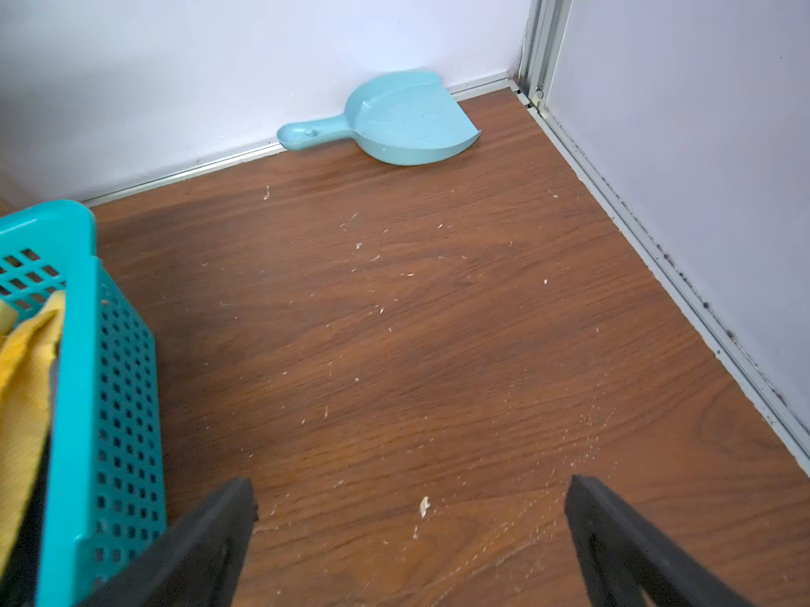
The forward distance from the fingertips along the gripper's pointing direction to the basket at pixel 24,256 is 14.8 centimeters.
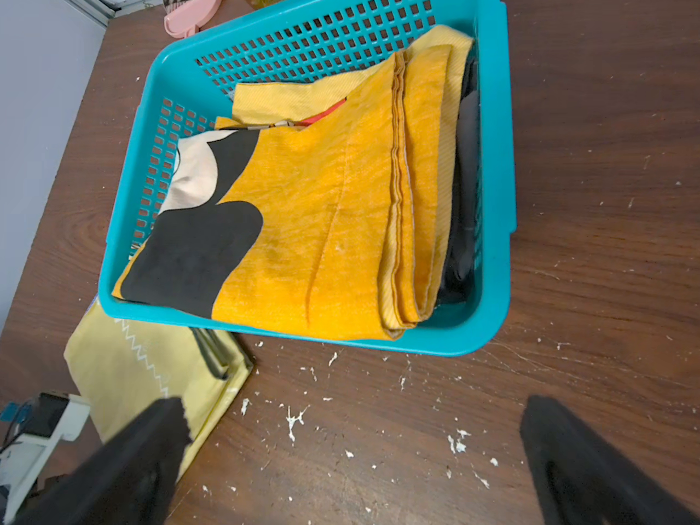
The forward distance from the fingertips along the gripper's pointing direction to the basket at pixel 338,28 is 29.1 centimeters.
